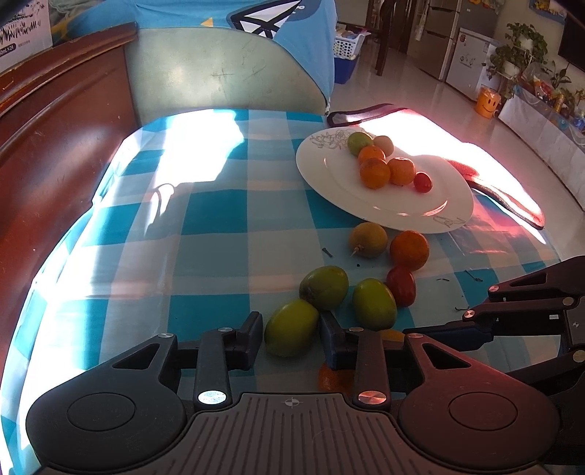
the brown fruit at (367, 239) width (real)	3.0 centimeters
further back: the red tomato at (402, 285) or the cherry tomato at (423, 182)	the cherry tomato
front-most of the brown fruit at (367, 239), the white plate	the brown fruit
